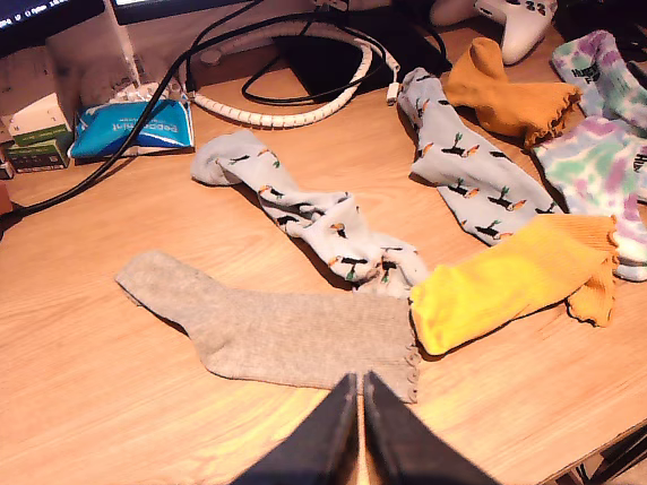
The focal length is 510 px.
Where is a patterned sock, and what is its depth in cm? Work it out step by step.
Pixel: (491, 197)
Endpoints: (438, 187), (487, 140)
Apparent span = √((487 - 438)² + (187 - 140)²) = 68 px
Actual span ≈ 6.0 cm
Distance from the camera = focal length · actual span / apparent span = 510 · 6.0 / 68 = 45.0 cm
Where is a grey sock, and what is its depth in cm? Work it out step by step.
Pixel: (298, 339)
Endpoints: (142, 305), (420, 359)
Apparent span = √((420 - 142)² + (359 - 305)²) = 283 px
Actual span ≈ 21.8 cm
Distance from the camera = focal length · actual span / apparent span = 510 · 21.8 / 283 = 39.3 cm
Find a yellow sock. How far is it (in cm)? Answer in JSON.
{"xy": [559, 257], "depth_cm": 38.1}
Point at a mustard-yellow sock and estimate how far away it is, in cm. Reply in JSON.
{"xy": [529, 112], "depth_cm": 49.2}
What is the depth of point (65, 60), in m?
0.58
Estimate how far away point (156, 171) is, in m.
0.51
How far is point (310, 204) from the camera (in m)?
0.45
